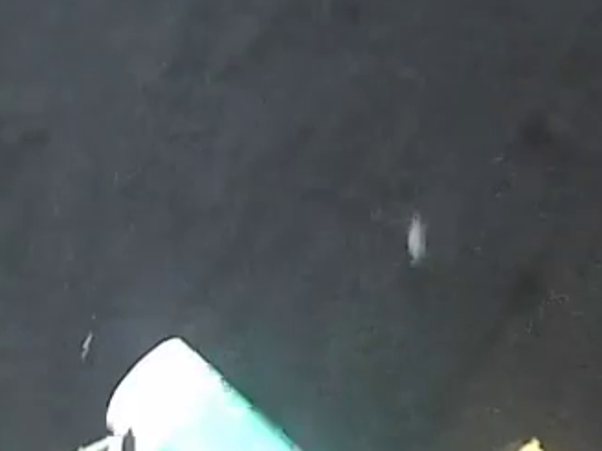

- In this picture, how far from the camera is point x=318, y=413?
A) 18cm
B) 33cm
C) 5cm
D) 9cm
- A
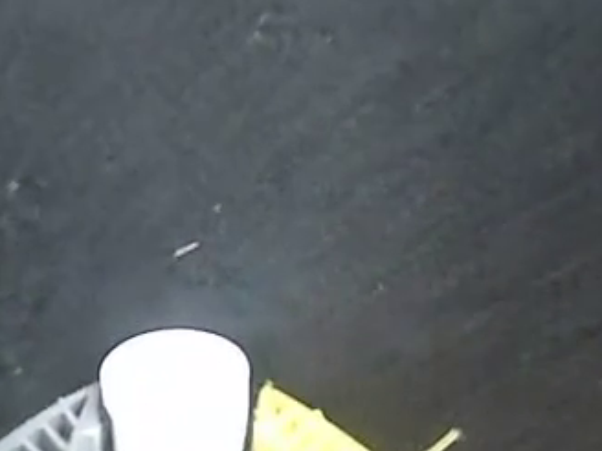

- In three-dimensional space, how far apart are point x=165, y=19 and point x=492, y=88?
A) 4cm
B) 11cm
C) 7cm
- A
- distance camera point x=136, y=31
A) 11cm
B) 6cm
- A
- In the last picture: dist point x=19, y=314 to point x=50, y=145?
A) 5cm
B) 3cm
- B
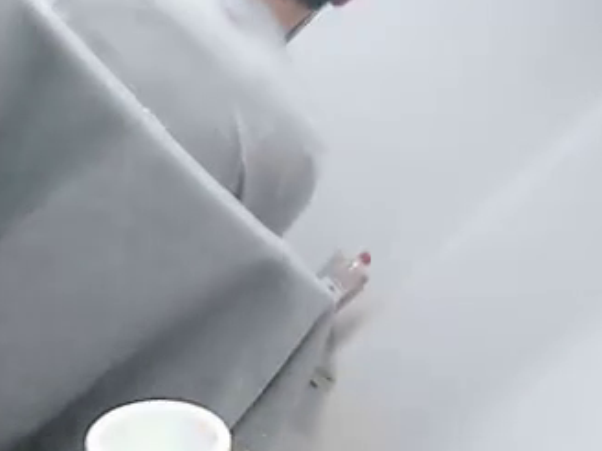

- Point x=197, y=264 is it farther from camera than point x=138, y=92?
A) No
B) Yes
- A
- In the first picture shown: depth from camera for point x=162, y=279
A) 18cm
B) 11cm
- A
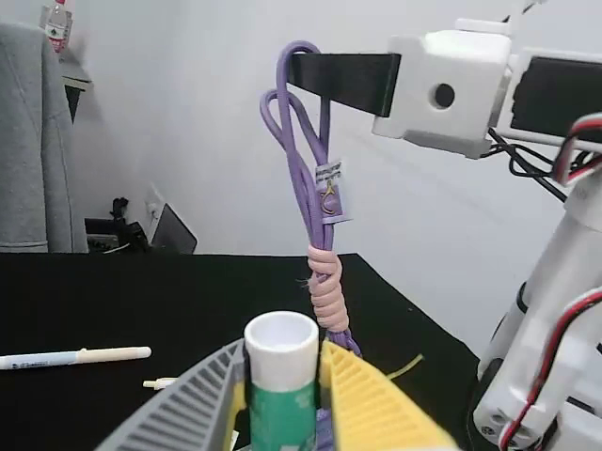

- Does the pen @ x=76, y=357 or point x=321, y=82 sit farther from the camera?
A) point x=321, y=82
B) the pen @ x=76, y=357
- B
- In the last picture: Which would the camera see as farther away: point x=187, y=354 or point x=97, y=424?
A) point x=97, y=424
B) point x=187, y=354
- B
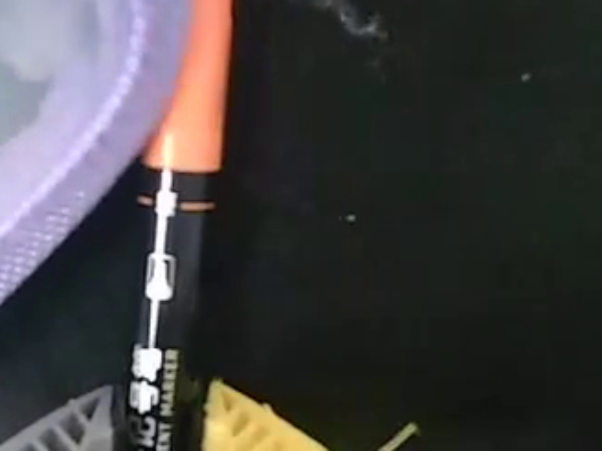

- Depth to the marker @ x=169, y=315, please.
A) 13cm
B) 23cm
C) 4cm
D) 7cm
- A
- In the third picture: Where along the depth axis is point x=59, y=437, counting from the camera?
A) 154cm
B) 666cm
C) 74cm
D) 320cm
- C
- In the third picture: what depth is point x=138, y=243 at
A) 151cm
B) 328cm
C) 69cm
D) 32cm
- C
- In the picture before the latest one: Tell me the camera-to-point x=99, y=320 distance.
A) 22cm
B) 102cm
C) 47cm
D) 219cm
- C
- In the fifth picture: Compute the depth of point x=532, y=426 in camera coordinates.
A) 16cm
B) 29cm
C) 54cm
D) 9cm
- A
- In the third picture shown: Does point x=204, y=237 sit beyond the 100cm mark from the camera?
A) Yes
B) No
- B
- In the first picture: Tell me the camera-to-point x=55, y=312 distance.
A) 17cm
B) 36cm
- A
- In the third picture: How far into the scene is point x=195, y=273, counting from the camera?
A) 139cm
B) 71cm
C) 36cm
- B
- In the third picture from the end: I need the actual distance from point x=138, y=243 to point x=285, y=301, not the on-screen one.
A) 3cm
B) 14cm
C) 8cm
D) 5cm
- B
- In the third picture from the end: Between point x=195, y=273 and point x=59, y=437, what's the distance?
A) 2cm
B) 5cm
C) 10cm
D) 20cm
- D
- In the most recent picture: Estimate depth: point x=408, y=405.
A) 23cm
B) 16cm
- B
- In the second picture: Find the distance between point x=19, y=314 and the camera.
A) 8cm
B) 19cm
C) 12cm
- C
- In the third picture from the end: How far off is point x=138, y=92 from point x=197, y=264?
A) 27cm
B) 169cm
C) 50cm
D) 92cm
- A
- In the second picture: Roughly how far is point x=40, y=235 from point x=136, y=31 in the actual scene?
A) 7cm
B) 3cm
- B
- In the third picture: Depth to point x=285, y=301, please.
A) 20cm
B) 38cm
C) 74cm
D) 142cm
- C
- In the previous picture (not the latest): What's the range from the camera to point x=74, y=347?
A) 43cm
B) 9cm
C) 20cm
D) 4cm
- A
